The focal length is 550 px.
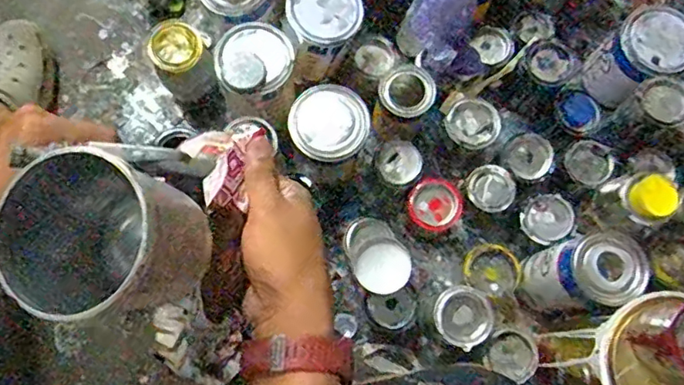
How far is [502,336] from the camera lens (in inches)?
28.42

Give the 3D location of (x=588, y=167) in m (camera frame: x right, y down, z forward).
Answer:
(0.348, -0.035, 0.797)

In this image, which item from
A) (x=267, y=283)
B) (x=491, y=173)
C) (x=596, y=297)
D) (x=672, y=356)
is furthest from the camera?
(x=491, y=173)

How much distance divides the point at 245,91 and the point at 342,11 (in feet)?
0.567

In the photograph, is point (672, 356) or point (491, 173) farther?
point (491, 173)

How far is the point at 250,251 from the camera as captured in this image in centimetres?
36.1

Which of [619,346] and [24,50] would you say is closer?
[619,346]

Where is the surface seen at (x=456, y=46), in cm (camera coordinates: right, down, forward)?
(15.7, -20.0, 77.0)

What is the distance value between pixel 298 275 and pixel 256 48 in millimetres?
463

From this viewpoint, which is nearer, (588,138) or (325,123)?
(325,123)

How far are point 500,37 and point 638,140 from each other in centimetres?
24.2

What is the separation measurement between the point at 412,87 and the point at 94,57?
0.506m

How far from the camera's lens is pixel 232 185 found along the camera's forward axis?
0.389m

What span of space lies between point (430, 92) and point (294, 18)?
20.8 cm

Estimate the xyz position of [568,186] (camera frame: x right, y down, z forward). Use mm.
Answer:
(324, -9, 805)

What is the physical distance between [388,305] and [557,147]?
33.9 cm

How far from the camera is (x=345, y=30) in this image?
75.3 cm

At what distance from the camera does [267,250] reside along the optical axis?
1.191ft

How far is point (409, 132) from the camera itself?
0.781 metres

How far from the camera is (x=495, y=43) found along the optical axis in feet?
2.721

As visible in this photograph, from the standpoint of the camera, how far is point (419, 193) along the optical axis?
2.535 feet

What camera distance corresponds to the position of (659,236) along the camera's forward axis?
79.6 cm

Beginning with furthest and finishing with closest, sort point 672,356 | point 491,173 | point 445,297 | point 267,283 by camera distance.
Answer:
point 491,173
point 445,297
point 672,356
point 267,283
